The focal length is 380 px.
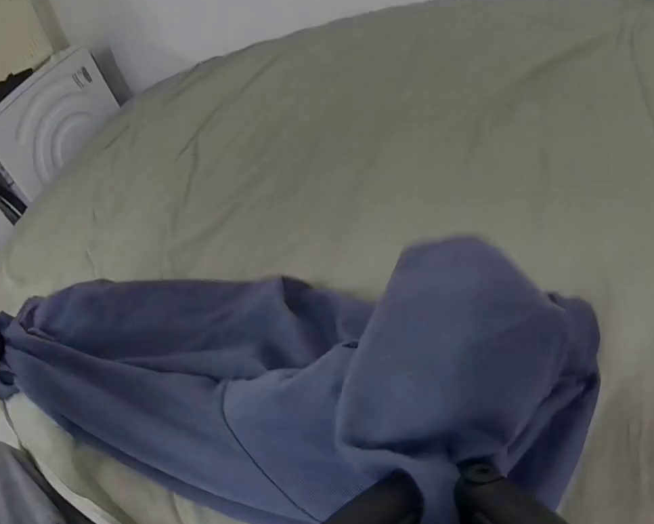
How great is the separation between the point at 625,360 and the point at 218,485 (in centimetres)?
22.9

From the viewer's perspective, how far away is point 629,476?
114 mm

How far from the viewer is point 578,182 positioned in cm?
23.6

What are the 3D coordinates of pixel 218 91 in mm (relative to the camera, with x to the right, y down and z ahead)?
(-245, -348, 759)

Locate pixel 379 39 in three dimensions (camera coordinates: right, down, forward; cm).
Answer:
(7.0, -40.9, 63.8)

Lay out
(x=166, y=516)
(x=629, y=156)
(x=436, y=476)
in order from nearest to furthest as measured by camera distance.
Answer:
(x=436, y=476) → (x=166, y=516) → (x=629, y=156)

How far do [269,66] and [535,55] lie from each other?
0.538 metres

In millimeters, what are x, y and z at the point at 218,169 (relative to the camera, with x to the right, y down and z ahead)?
(-139, -113, 468)

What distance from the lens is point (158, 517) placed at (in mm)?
210

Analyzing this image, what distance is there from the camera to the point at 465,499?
2.82 inches

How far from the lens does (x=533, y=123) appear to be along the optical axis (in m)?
0.301

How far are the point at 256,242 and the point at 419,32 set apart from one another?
0.524m

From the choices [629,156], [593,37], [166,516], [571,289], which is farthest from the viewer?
[593,37]

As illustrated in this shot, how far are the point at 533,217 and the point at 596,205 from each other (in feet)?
0.158

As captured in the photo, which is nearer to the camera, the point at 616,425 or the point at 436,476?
the point at 436,476

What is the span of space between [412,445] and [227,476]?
136mm

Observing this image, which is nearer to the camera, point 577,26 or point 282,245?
point 282,245

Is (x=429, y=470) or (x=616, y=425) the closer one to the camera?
(x=429, y=470)

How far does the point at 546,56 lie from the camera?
389mm

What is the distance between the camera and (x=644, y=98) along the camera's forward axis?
0.270 meters

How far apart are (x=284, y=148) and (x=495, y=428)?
39.3 cm

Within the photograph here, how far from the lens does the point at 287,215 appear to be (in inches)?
13.36

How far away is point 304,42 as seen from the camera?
822 millimetres
